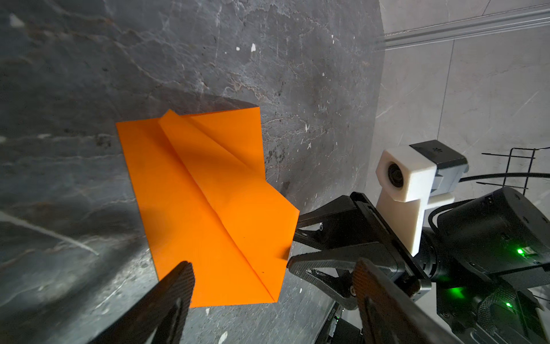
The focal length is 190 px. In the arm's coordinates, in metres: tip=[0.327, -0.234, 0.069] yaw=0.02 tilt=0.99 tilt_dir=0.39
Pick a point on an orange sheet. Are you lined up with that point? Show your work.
Orange sheet: pixel (220, 221)
Where the gripper would land if lowered vertically: (207, 241)
Error right in the picture ≈ 0.008 m
Error up in the picture ≈ 0.010 m
Picture right, in the arm's axes = (cos(yaw), sin(yaw)) = (cos(0.02), sin(0.02)) = (1.000, 0.020)
Picture up, in the arm's axes = (-sin(yaw), cos(yaw)) = (-0.020, 1.000)
Move = error right · picture right + error up · picture up = 0.008 · (1.000, 0.020) + 0.010 · (-0.020, 1.000) = (0.008, 0.010) m
Target = tip + move = (0.327, -0.234) + (0.008, 0.010) = (0.335, -0.224) m
Length of the move = √(0.008² + 0.010²) = 0.013 m
Lined up (within 0.02 m)? 0.013 < 0.02, so yes
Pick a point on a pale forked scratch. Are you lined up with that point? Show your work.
Pale forked scratch: pixel (64, 238)
Where the gripper would land if lowered vertically: (207, 241)
Error right in the picture ≈ -0.058 m
Error up in the picture ≈ 0.026 m
Picture right, in the arm's axes = (cos(yaw), sin(yaw)) = (cos(0.02), sin(0.02)) = (1.000, 0.020)
Picture up, in the arm's axes = (-sin(yaw), cos(yaw)) = (-0.020, 1.000)
Move = error right · picture right + error up · picture up = -0.058 · (1.000, 0.020) + 0.026 · (-0.020, 1.000) = (-0.059, 0.025) m
Target = tip + move = (0.327, -0.234) + (-0.059, 0.025) = (0.268, -0.209) m
Length of the move = √((-0.059)² + 0.025²) = 0.064 m
Lined up (within 0.02 m)? 0.064 ≥ 0.02, so no
